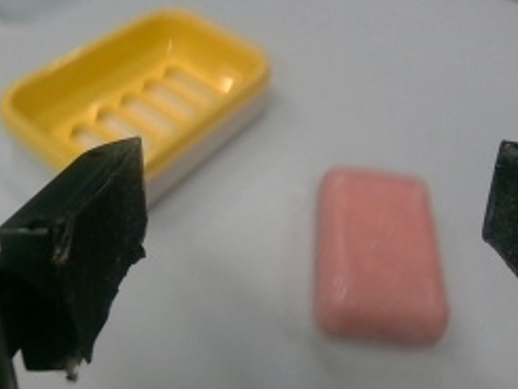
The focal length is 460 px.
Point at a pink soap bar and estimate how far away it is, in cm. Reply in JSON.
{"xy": [381, 301], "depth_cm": 18.0}
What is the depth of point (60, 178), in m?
0.078
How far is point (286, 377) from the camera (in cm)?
18.6
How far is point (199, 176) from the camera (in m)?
0.250
